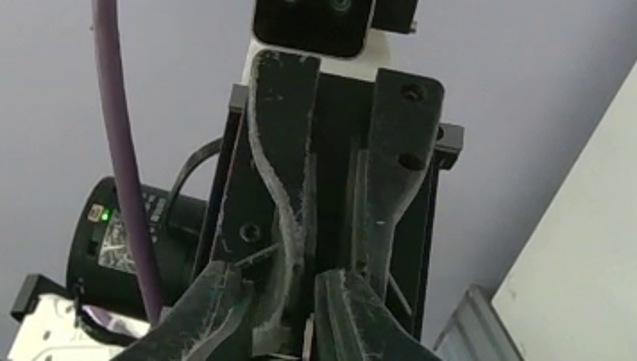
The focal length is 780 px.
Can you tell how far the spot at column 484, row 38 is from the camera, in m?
0.756 meters.

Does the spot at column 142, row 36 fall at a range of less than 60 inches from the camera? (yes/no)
Yes.

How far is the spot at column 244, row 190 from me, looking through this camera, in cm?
23.9 centimeters.

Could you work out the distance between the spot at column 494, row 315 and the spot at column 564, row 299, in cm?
11.3 centimeters.

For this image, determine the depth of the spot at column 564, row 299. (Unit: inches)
27.4 inches.

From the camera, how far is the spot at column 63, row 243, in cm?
79.1 centimeters.

